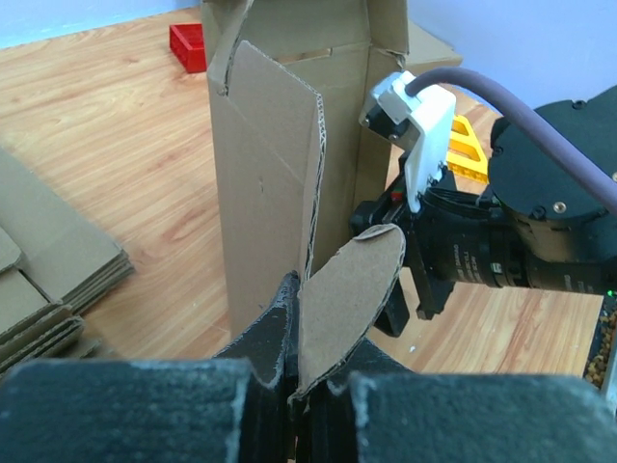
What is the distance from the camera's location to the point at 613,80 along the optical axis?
1.963ft

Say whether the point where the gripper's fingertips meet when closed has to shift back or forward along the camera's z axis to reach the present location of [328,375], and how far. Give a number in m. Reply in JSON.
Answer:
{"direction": "back", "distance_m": 0.080}

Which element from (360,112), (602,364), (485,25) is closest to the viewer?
(360,112)

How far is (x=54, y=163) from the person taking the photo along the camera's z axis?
0.395 metres

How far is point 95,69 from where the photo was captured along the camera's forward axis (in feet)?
1.646

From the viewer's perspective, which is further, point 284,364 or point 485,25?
point 485,25

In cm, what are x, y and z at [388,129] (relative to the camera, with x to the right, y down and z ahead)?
(4.6, -5.9, 24.2)

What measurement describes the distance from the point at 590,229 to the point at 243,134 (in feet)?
0.471

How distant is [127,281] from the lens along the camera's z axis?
334 millimetres

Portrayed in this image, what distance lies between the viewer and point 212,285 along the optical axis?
34.9cm

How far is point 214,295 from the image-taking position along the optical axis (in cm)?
34.3

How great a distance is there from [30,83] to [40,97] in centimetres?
3.0

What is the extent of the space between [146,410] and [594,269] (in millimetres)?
236

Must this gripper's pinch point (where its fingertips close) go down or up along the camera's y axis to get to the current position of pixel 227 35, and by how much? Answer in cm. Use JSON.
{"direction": "up", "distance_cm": 9.9}

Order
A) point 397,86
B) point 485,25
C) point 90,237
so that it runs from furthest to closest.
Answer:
point 485,25, point 90,237, point 397,86

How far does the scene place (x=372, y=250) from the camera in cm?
8.8

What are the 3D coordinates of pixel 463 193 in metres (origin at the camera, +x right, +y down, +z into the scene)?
(0.099, -0.024, 0.266)

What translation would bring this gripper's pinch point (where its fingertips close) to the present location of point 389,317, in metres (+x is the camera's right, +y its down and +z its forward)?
(0.057, 0.041, 0.137)

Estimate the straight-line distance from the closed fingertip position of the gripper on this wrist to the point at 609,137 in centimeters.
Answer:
13.0

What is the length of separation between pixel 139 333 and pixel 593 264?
0.294 m

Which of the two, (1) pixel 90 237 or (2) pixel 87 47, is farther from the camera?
(2) pixel 87 47

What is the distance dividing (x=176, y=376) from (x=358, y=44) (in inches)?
9.63

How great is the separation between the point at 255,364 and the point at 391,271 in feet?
0.101

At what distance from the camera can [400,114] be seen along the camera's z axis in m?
0.233

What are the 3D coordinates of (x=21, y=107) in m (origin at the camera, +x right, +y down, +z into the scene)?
(-0.299, -0.129, 0.432)

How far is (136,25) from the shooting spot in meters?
0.590

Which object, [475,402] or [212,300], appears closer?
[475,402]
